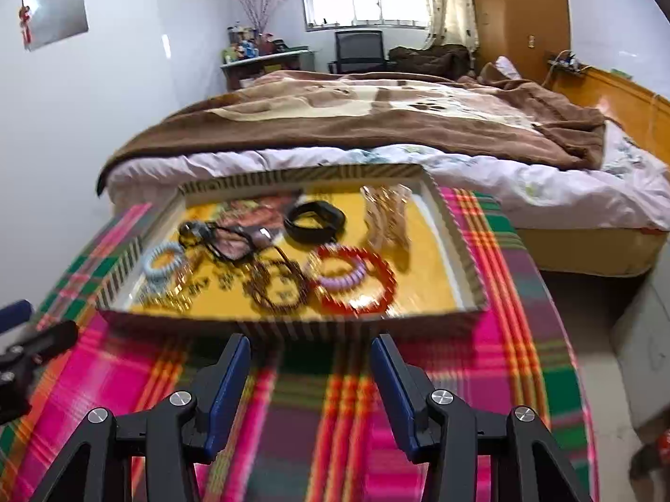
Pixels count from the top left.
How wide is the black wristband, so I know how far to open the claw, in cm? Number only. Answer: 6.0
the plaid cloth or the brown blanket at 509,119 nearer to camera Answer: plaid cloth
